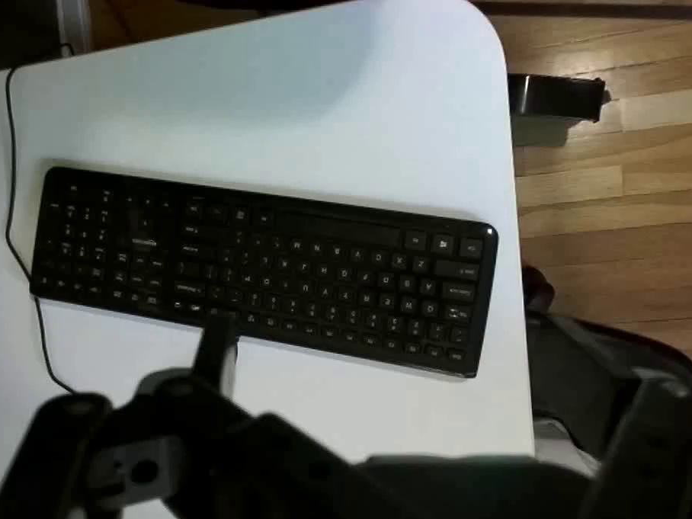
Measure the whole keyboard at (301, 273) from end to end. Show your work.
Physical span ≈ 45.2 cm
Opposite edges: (35, 234), (488, 302)
Apparent span = √((488 − 35)² + (302 − 234)²) = 458 px
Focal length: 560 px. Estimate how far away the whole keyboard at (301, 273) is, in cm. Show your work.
Distance from the camera = focal length × physical span ÷ apparent span = 560 × 45.2 ÷ 458 = 55.3 cm
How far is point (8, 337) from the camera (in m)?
0.626
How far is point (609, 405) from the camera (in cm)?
12.5
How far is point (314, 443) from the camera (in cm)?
9.2
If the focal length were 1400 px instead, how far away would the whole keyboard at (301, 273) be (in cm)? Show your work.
Distance from the camera = focal length × physical span ÷ apparent span = 1400 × 45.2 ÷ 458 = 138.2 cm
